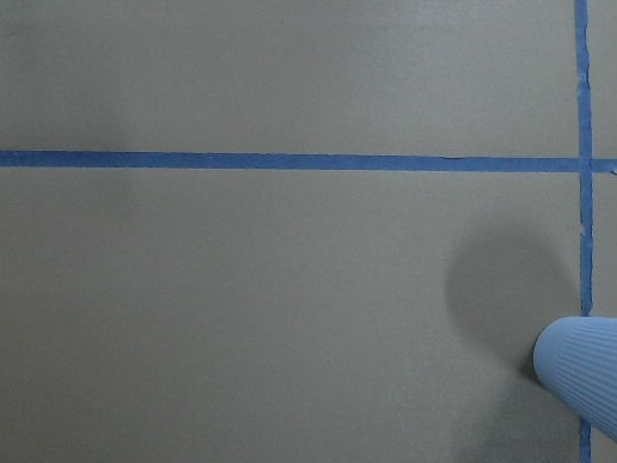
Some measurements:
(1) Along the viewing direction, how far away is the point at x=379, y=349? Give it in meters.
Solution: 0.368m
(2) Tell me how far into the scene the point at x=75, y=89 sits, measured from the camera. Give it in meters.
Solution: 0.336m
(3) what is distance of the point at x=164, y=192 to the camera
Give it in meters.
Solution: 0.344m
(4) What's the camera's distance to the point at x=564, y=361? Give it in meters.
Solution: 0.350m
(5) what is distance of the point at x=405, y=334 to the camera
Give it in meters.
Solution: 0.371m
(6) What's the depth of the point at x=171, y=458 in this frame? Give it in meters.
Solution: 0.345m
